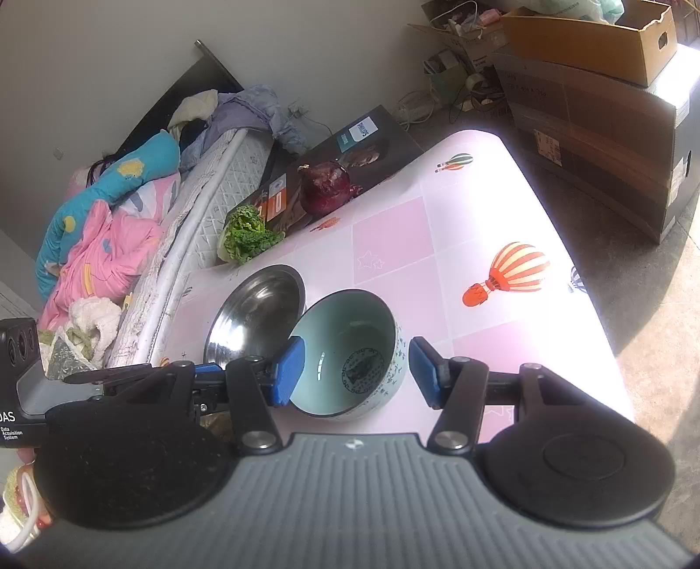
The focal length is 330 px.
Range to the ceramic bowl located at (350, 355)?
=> 296 mm
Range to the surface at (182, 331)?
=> 561 mm
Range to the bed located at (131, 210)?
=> 935 mm
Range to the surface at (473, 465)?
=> 49 mm
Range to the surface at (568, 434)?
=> 50 mm
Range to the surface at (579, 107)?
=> 561 mm
